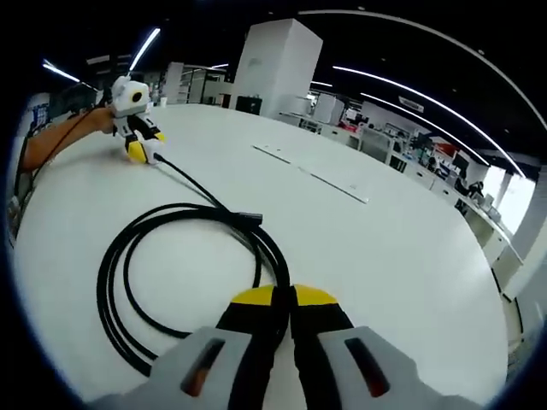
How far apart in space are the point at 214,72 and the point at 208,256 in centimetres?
746.3

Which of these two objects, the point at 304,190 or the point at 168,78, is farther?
the point at 168,78

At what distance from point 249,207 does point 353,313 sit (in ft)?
0.538

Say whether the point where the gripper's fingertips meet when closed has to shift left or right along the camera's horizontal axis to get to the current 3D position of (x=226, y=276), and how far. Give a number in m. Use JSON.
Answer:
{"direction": "left", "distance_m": 0.056}

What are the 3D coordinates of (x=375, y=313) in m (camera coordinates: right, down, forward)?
(0.083, 0.094, 0.126)

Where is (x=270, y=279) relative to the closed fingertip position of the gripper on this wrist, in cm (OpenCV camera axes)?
(-2.2, 0.4, 1.3)

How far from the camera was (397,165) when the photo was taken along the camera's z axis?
1.802 m

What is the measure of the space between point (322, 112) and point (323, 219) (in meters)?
2.460

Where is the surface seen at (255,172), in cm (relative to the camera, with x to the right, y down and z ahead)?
(-4.8, -6.1, 30.9)

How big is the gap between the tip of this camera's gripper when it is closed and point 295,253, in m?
0.046

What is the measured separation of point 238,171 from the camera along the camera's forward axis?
0.300 metres

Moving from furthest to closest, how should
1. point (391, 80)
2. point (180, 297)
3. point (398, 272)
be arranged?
point (391, 80)
point (398, 272)
point (180, 297)

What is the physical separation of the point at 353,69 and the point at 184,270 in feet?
18.640

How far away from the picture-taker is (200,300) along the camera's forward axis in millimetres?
108

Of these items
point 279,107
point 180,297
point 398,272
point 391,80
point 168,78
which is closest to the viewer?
point 180,297

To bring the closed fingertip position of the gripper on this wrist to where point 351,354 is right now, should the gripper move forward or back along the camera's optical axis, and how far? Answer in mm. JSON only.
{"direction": "back", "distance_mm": 82}

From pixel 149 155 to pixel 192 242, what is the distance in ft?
0.680

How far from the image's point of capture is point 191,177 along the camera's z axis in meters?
0.248

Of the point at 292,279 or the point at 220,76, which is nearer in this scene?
the point at 292,279

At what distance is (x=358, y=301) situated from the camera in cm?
13.6

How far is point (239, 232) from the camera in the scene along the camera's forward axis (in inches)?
7.01

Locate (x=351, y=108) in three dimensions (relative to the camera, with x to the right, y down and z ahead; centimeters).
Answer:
(237.2, -347.1, 523.3)

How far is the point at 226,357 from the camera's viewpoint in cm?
4.4

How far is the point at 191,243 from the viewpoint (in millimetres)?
149

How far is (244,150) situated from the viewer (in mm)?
405

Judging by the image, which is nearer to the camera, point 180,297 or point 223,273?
point 180,297

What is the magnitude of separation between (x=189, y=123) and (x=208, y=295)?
2.338ft
